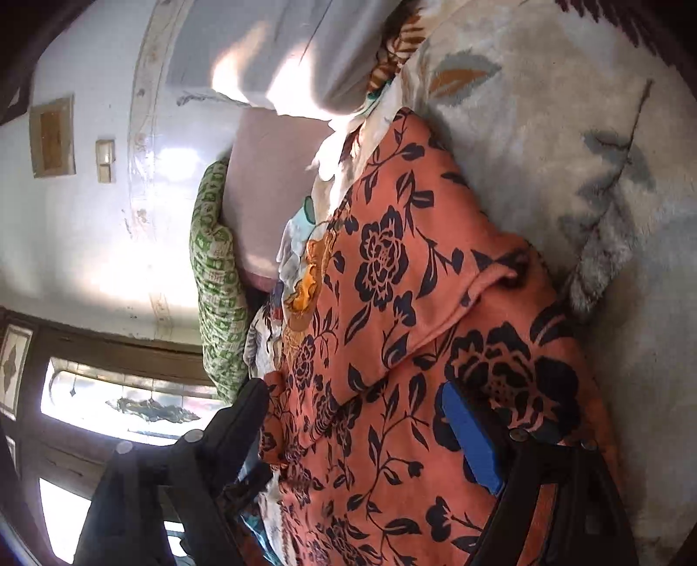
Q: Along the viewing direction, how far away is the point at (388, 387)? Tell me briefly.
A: 7.1 inches.
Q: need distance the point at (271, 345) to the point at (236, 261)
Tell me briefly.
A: It comes to 8.8 inches.
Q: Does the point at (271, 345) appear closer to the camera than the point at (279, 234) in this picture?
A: No.
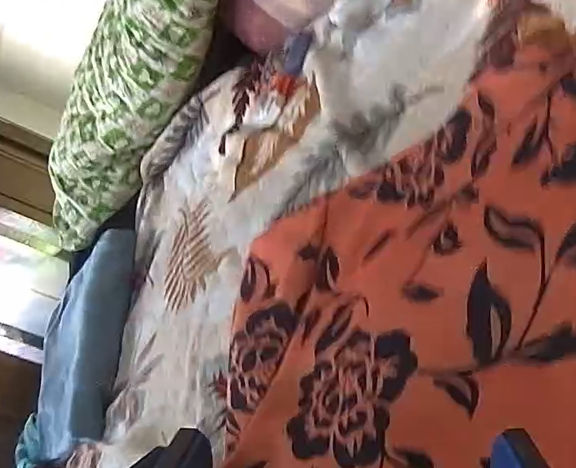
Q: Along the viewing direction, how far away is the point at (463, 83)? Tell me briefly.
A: 12.6 inches.
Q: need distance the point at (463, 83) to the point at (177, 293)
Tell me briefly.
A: It comes to 15.6 inches.
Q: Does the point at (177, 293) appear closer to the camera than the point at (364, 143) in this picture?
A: No.
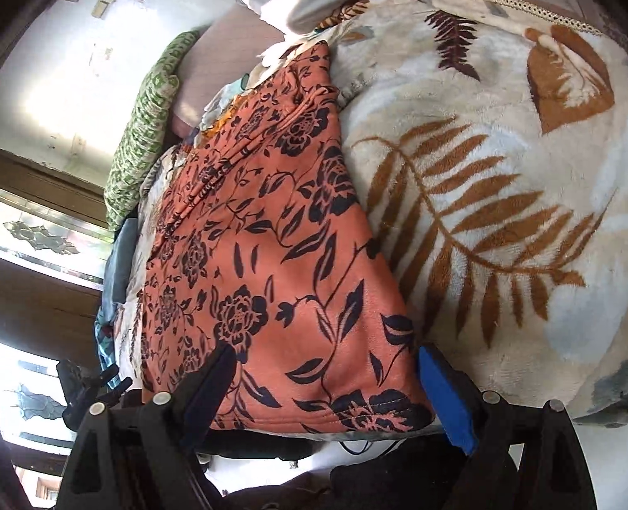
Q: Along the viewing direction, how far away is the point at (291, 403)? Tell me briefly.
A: 6.2 inches.
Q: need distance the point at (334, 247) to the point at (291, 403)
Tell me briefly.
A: It comes to 4.4 inches.
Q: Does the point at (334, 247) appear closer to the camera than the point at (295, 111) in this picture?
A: Yes.
